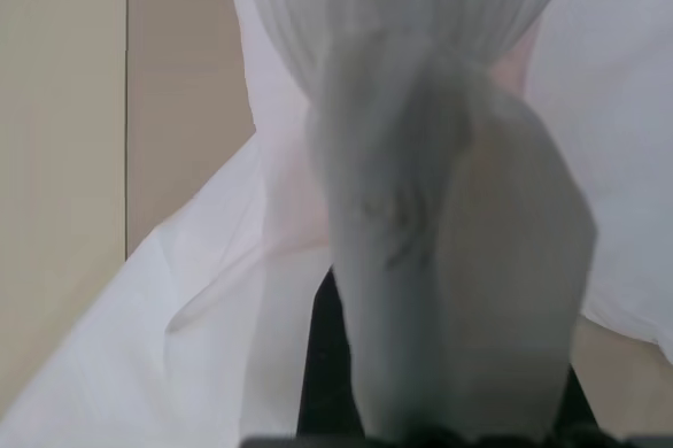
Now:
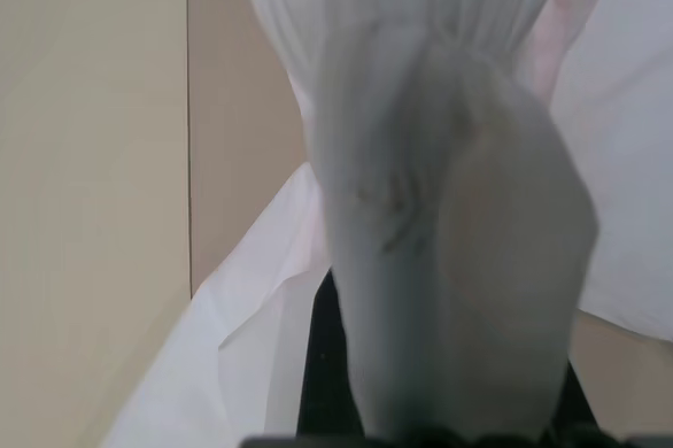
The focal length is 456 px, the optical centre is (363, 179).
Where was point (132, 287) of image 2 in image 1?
[77, 229]
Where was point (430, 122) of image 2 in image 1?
moved
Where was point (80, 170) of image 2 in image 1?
[20, 105]
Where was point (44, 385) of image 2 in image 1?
out of view
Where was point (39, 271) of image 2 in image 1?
out of view
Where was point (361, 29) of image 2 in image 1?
moved
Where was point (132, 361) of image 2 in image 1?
[77, 305]
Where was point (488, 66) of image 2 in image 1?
moved
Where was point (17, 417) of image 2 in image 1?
out of view
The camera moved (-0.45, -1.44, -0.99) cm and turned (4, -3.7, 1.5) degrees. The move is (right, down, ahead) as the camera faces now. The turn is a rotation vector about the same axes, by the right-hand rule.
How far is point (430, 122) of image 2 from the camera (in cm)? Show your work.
Match in image 1: it moved, so can't triangulate
Depth ≈ 7.7 cm
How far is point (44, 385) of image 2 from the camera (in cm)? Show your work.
Match in image 1: out of view, so can't triangulate
Depth ≈ 27.1 cm
